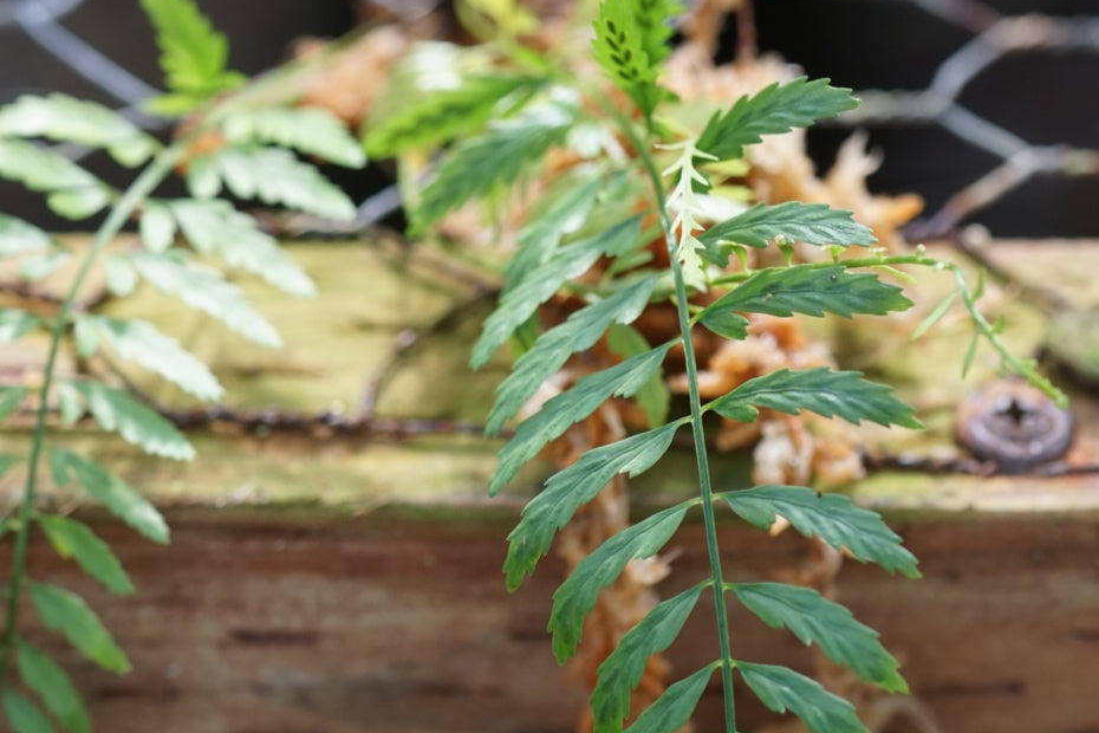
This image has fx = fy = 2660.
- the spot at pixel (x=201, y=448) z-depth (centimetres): 24.4
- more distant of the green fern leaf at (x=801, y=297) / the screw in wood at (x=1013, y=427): screw in wood
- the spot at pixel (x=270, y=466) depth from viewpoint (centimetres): 24.3
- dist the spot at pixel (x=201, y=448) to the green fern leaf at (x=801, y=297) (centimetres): 6.9
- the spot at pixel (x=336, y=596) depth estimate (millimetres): 247
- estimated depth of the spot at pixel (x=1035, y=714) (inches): 10.0
